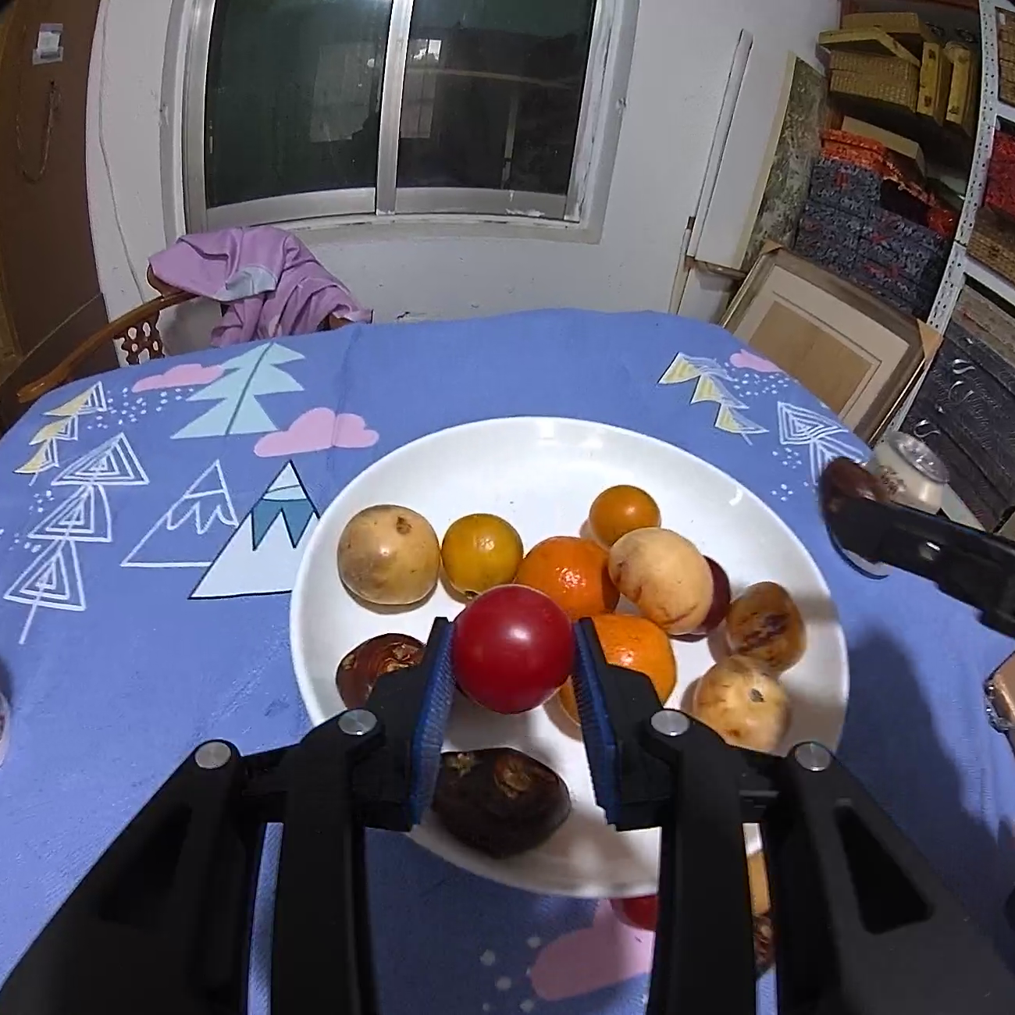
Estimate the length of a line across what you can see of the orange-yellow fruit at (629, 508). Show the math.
Real size ~ 3.5 cm
Edge pixels: (590, 525), (652, 499)
Size in the image = sqrt((652 - 590)**2 + (525 - 499)**2) = 67 px
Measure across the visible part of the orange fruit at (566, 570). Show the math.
Real size ~ 4.2 cm
Edge pixels: (532, 548), (617, 603)
Size in the image = sqrt((617 - 532)**2 + (603 - 548)**2) = 101 px
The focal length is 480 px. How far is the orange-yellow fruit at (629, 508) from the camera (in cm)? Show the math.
Depth = focal length * real size / size in the image = 480 * 3.5 / 67 = 25.1 cm
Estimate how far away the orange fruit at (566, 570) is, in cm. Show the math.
Depth = focal length * real size / size in the image = 480 * 4.2 / 101 = 20.0 cm
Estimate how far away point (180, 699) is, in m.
0.167
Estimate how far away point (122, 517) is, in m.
0.234
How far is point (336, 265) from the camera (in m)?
1.053
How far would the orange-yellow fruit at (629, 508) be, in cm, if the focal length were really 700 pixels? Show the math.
Depth = focal length * real size / size in the image = 700 * 3.5 / 67 = 36.6 cm
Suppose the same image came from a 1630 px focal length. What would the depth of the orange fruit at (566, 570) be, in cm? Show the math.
Depth = focal length * real size / size in the image = 1630 * 4.2 / 101 = 67.8 cm
